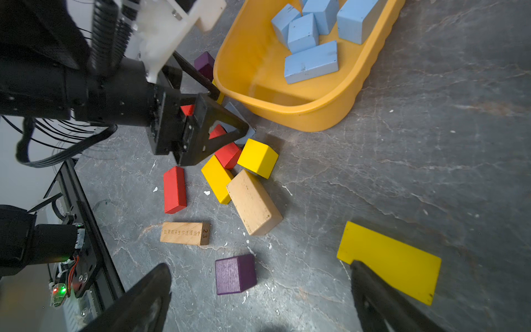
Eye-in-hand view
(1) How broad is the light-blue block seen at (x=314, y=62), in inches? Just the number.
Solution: 1.3
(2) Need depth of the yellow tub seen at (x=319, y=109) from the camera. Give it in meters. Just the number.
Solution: 0.151
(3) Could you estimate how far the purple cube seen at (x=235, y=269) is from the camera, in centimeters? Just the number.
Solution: 17.4
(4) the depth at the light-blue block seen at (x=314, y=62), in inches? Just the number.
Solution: 8.3
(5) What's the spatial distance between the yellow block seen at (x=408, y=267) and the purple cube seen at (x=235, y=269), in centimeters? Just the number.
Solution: 13.7
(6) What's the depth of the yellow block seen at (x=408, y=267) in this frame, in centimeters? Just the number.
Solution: 13.0
